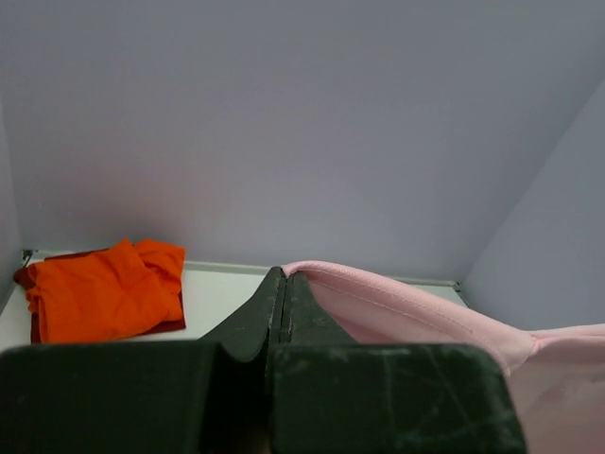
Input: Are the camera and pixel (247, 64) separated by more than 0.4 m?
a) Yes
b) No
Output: a)
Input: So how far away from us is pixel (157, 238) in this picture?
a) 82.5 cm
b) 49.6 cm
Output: a)
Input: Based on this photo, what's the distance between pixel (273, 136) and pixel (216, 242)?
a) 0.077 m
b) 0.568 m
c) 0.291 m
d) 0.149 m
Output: c)
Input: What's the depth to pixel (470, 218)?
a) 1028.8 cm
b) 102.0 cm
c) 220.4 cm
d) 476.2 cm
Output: b)
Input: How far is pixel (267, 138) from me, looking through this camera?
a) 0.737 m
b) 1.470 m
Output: a)
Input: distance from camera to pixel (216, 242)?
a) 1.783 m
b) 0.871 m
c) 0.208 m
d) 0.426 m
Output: b)
